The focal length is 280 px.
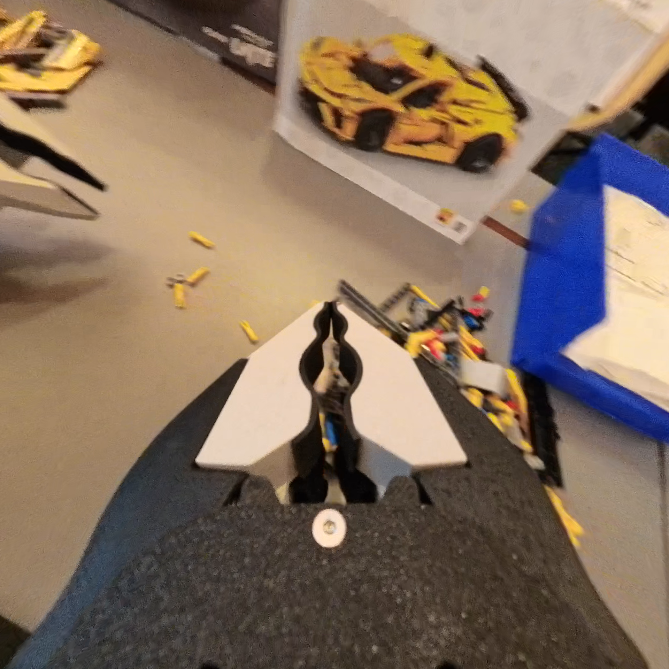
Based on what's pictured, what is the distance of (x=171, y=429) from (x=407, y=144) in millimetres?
333

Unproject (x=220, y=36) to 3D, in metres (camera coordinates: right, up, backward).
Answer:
(-0.143, 0.373, -0.352)

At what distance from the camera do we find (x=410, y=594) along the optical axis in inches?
1.66

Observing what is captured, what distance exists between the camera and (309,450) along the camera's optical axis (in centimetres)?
7.2

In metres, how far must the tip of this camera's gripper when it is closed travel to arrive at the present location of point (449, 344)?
0.160

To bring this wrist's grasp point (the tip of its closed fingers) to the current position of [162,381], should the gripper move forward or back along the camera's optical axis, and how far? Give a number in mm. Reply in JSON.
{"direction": "forward", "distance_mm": 58}

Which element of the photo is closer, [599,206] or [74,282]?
[74,282]

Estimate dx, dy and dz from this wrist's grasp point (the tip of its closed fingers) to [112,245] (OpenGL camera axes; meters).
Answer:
(-0.191, 0.061, -0.089)

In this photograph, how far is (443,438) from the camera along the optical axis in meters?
0.069

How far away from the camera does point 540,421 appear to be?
0.253 metres

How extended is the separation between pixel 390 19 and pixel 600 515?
458 mm

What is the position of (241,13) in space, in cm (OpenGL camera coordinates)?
(-10.8, 37.3, -32.7)

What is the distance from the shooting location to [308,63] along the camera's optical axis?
10.75 inches

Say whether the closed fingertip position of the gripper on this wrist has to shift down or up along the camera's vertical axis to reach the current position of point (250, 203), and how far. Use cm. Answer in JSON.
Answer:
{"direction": "up", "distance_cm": 12.2}

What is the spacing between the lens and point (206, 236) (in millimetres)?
267

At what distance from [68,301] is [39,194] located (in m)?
0.078

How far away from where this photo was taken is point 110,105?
0.300 metres

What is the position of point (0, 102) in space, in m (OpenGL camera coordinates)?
(-0.204, 0.142, -0.171)

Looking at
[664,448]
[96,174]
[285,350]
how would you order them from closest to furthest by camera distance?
[285,350] < [96,174] < [664,448]

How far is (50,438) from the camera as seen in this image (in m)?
0.182

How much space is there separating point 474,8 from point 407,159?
111 millimetres

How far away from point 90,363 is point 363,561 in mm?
242

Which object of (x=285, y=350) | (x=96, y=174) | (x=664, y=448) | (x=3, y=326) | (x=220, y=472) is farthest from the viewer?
(x=664, y=448)

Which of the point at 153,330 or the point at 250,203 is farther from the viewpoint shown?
the point at 250,203

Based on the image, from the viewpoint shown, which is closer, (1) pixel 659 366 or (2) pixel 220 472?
(2) pixel 220 472

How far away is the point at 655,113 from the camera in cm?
139.8

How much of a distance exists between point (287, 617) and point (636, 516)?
379 millimetres
